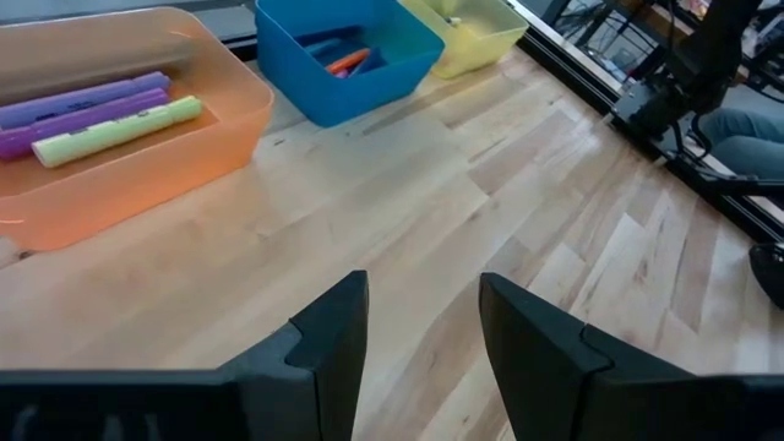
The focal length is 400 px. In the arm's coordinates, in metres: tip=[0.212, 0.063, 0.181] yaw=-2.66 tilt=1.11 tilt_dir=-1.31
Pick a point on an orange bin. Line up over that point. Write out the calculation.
Orange bin: at (80, 53)
Going straight down, the gripper lands at: (289, 439)
Gap right in the picture ≈ -0.206 m
Gap up in the picture ≈ 0.227 m
Picture right, in the arm's axes = (cos(yaw), sin(yaw)) = (cos(-2.66), sin(-2.66)) = (-0.886, -0.463)
Picture up, in the arm's axes = (-sin(yaw), cos(yaw)) = (0.463, -0.886)
Move = gap right × picture right + gap up × picture up = -0.206 × (-0.886, -0.463) + 0.227 × (0.463, -0.886) = (0.288, -0.106) m
Target = tip + move = (0.212, 0.063) + (0.288, -0.106) = (0.500, -0.043) m
Distance to move = √(0.288² + (-0.106)²) = 0.307 m
Lined up before moving (within 0.02 m)? 0.307 ≥ 0.02, so no
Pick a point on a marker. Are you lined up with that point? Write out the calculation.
Marker: at (66, 147)
Going straight down, the gripper lands at: (289, 439)
Gap right in the picture ≈ -0.185 m
Gap up in the picture ≈ 0.157 m
Picture right, in the arm's axes = (cos(yaw), sin(yaw)) = (cos(-2.66), sin(-2.66)) = (-0.886, -0.463)
Picture up, in the arm's axes = (-sin(yaw), cos(yaw)) = (0.463, -0.886)
Move = gap right × picture right + gap up × picture up = -0.185 × (-0.886, -0.463) + 0.157 × (0.463, -0.886) = (0.237, -0.053) m
Target = tip + move = (0.212, 0.063) + (0.237, -0.053) = (0.449, 0.010) m
Distance to move = √(0.237² + (-0.053)²) = 0.243 m
Lined up (within 0.02 m)? 0.243 ≥ 0.02, so no
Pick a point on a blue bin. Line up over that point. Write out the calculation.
Blue bin: at (333, 98)
Going straight down, the gripper lands at: (289, 439)
Gap right in the picture ≈ -0.019 m (measured in the arm's xy plane; from this camera angle, the point appears right of the landing spot)
Gap up in the picture ≈ 0.272 m
Picture right, in the arm's axes = (cos(yaw), sin(yaw)) = (cos(-2.66), sin(-2.66)) = (-0.886, -0.463)
Picture up, in the arm's axes = (-sin(yaw), cos(yaw)) = (0.463, -0.886)
Move = gap right × picture right + gap up × picture up = -0.019 × (-0.886, -0.463) + 0.272 × (0.463, -0.886) = (0.143, -0.232) m
Target = tip + move = (0.212, 0.063) + (0.143, -0.232) = (0.355, -0.169) m
Distance to move = √(0.143² + (-0.232)²) = 0.273 m
Lined up before moving (within 0.02 m)? 0.273 ≥ 0.02, so no
